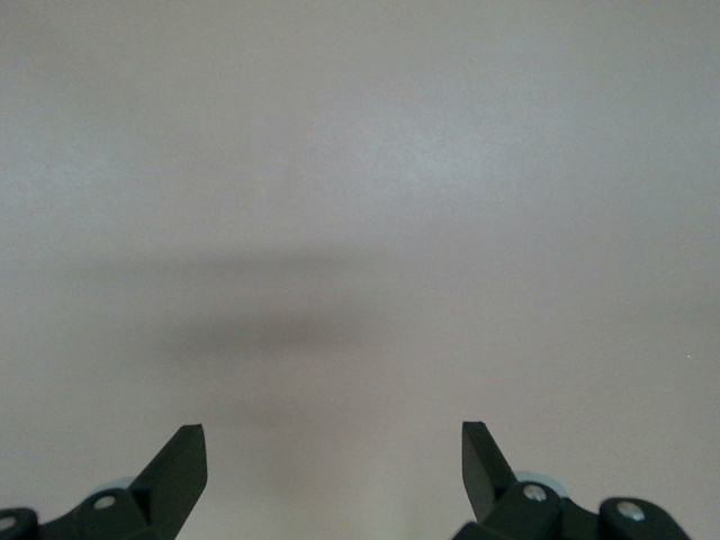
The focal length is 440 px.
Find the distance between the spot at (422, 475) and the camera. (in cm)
Looks like 61.4 cm.
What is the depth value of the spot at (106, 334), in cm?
58.6 cm from the camera.
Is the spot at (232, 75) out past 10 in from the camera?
Yep
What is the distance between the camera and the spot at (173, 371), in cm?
Close to 59.3 cm.
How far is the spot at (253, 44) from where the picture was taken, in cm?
Estimated at 52.5 cm.
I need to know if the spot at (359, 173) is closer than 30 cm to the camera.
Nope
